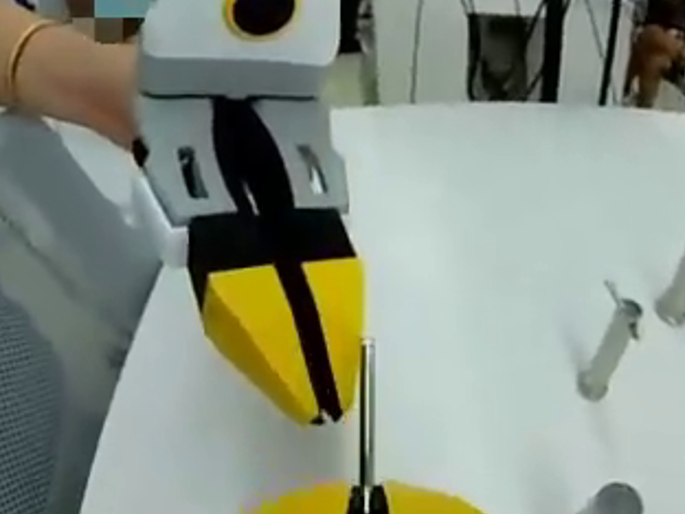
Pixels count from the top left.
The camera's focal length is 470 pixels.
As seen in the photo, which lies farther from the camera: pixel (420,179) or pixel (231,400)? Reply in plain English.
Pixel (420,179) is deeper.
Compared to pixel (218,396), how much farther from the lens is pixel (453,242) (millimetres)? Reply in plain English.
Pixel (453,242) sits 87mm further back.
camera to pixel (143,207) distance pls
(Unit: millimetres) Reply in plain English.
Maybe 143mm.
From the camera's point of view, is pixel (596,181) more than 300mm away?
yes
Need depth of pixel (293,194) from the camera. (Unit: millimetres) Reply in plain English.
Estimated at 159mm.
